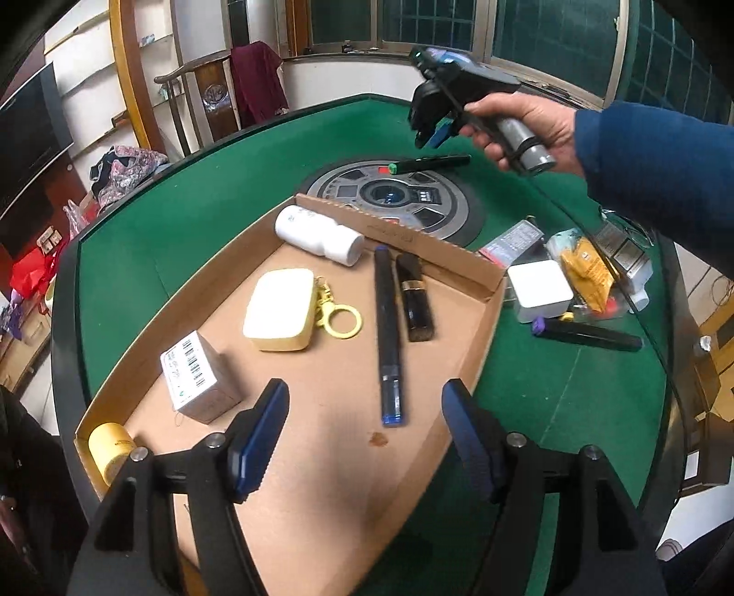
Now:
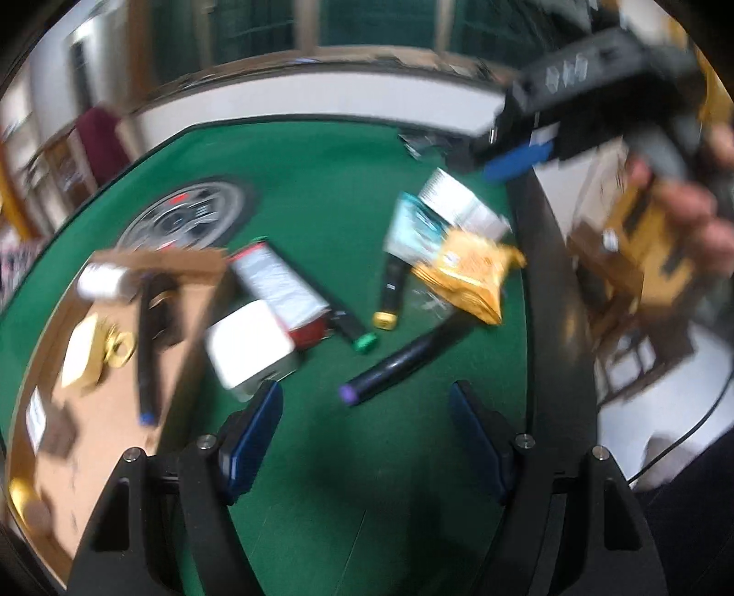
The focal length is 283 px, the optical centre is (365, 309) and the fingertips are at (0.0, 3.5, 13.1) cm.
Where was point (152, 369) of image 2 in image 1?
[399, 359]
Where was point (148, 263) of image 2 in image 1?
[390, 238]
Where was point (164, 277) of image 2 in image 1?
[412, 261]
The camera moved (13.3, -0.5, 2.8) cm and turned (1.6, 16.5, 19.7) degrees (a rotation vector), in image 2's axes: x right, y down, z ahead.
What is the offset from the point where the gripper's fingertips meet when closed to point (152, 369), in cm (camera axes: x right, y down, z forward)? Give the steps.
Same point in image 1: (399, 359)
Lens distortion: too large to triangulate
Estimated depth ≈ 15.5 cm
Right of the camera ≈ -15.1 cm
Down from the camera ≈ 4.3 cm
From the fingertips = (right, down, depth) - fingertips = (-15.1, 4.3, 15.5) - (0.0, 3.5, 13.1) = (-15.1, 0.8, 2.4) cm
Between the fingers? no
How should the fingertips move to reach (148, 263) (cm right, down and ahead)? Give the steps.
Same point in image 1: (390, 238)
Lens distortion: too large to triangulate
Estimated depth ≈ 19.6 cm
Right of the camera ≈ -19.4 cm
Down from the camera ≈ -4.1 cm
From the fingertips = (right, down, depth) - fingertips = (-19.4, -4.1, 19.6) - (0.0, 3.5, 13.1) = (-19.4, -7.6, 6.5) cm
Between the fingers? no
